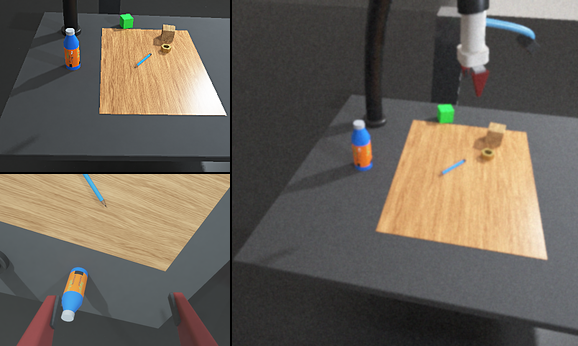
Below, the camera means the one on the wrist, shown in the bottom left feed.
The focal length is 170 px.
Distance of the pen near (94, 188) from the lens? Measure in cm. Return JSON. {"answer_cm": 36.3}
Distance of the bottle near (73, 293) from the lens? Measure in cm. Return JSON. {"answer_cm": 44.3}
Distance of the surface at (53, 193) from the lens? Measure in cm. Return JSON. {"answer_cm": 38.0}
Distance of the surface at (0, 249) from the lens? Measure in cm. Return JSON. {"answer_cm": 48.4}
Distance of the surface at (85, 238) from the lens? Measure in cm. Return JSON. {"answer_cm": 45.3}
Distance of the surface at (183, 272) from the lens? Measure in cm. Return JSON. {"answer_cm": 52.3}
